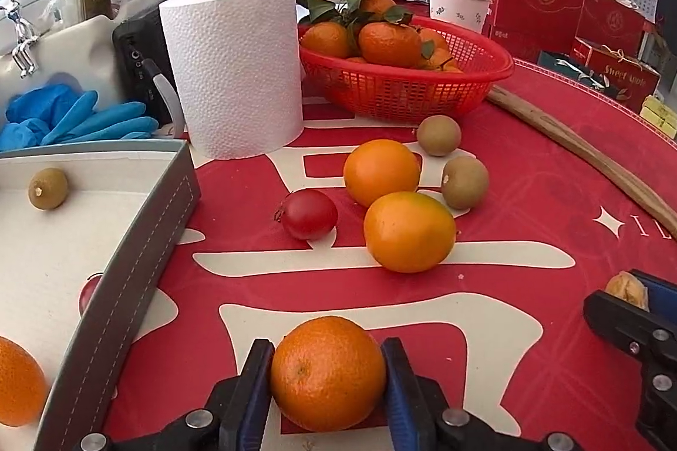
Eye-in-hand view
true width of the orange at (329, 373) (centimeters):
3.4
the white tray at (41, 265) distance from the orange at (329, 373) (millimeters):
168
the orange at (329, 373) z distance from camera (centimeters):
9.5
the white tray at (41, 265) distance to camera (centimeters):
15.2
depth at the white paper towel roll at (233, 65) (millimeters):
163
